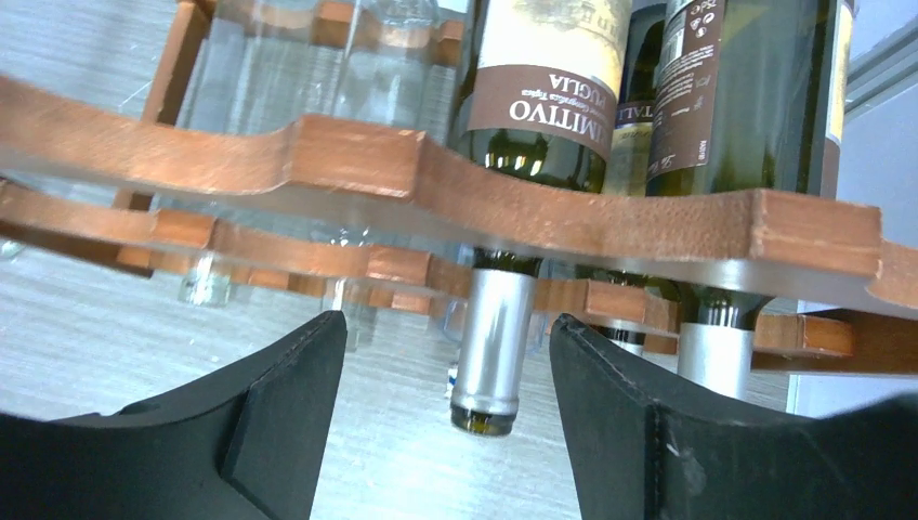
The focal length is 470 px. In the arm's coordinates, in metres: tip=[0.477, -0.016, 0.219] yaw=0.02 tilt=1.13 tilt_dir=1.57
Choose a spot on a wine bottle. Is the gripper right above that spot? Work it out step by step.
Wine bottle: at (547, 76)
Spot straight below the gripper: (433, 360)
Offset right in the picture ~ 0.038 m
Offset up in the picture ~ 0.093 m
Picture right, in the arm's axes = (cos(yaw), sin(yaw)) = (cos(0.02), sin(0.02)) = (1.000, 0.020)
Picture up, in the arm's axes = (-sin(yaw), cos(yaw)) = (-0.020, 1.000)
Move = offset right * picture right + offset up * picture up = 0.038 * (1.000, 0.020) + 0.093 * (-0.020, 1.000) = (0.036, 0.094) m
New position = tip + move = (0.477, -0.016) + (0.036, 0.094) = (0.513, 0.078) m
Distance to move = sqrt(0.036**2 + 0.094**2) = 0.101 m
Lined up (within 0.02 m)? 0.101 >= 0.02, so no
